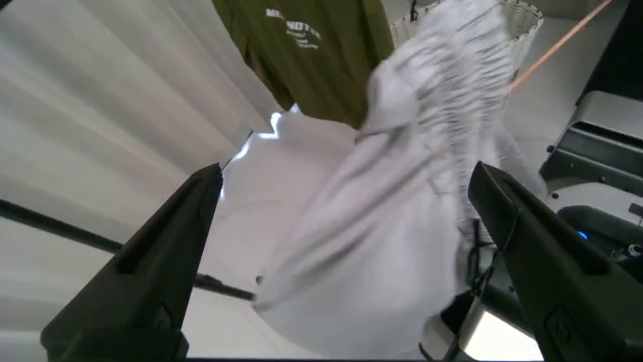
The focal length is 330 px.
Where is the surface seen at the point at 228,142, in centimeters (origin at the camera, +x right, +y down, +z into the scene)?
(-44.7, -20.1, 160.0)

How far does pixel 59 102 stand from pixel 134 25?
1.112 feet

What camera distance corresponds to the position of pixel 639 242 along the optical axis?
0.350 m

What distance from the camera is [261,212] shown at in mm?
1484

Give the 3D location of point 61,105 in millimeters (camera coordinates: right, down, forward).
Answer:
(-822, -250, 1024)

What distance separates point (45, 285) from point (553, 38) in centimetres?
231.0

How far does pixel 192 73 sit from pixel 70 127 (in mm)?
463

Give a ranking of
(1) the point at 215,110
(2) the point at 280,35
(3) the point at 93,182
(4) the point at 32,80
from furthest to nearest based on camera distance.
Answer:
1. (1) the point at 215,110
2. (3) the point at 93,182
3. (4) the point at 32,80
4. (2) the point at 280,35

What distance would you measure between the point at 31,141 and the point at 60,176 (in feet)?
0.506

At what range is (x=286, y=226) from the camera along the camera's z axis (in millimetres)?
1397

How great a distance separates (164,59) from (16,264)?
87.7cm

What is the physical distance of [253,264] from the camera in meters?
1.376

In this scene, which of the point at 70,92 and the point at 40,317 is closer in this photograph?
the point at 70,92

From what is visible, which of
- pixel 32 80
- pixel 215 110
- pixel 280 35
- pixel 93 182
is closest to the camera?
pixel 280 35

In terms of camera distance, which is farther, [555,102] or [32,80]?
[555,102]

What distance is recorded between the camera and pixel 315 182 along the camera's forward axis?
145.9cm

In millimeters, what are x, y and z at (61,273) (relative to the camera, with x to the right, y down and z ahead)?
(-997, 347, 1244)

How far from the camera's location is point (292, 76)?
0.797 m

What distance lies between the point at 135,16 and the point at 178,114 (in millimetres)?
387

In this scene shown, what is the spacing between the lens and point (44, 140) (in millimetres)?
1033

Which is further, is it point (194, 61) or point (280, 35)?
point (194, 61)

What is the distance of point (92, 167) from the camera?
1185 millimetres

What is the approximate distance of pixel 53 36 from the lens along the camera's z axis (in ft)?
3.046
